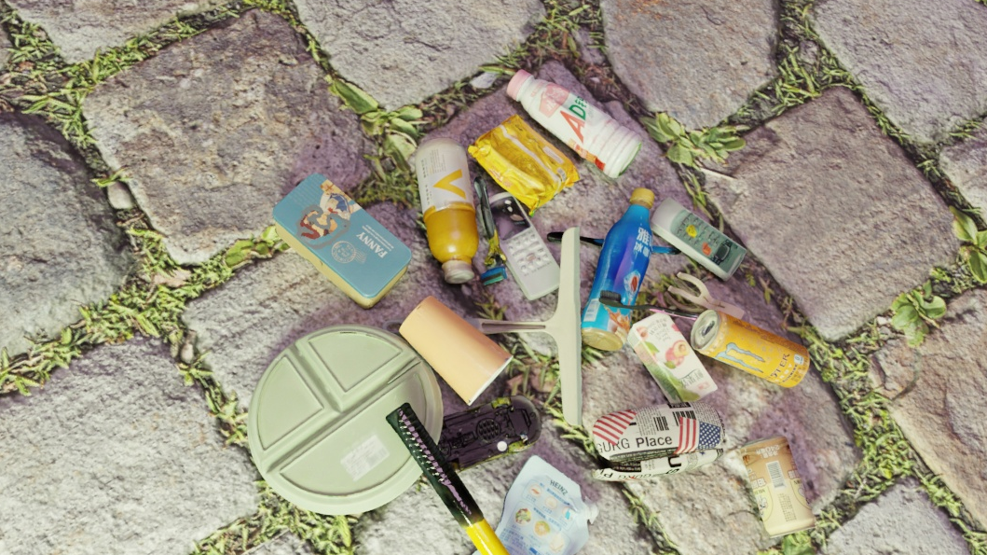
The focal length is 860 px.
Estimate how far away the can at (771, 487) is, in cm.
104.3
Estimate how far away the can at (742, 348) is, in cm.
108.2
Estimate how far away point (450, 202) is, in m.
1.061
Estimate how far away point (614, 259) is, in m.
1.069
